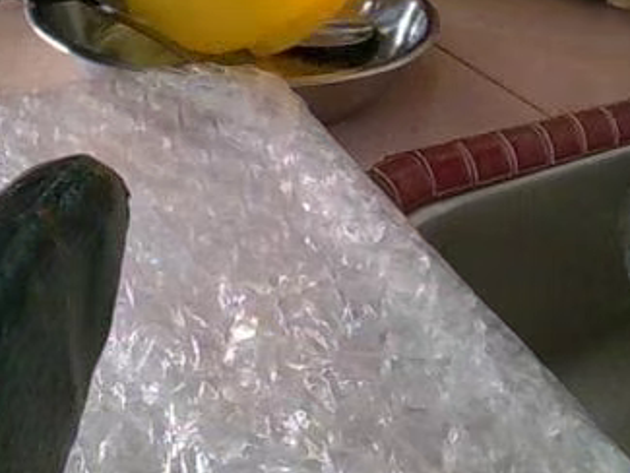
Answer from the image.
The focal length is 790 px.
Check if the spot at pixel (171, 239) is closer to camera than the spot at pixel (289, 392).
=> No.
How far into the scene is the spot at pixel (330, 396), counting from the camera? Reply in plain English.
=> Depth: 149 mm.
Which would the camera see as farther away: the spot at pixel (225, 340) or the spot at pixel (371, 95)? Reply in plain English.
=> I'd go with the spot at pixel (371, 95).
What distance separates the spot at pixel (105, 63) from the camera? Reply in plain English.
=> Somewhere near 246 mm.
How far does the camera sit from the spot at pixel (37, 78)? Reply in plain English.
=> That's 301 mm.
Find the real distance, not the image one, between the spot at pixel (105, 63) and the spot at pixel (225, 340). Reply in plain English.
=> That's roughly 125 mm.
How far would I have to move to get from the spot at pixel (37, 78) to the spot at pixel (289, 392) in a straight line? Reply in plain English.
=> I'd say 206 mm.
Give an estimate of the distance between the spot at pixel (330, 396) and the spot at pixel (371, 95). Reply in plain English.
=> Roughly 155 mm.
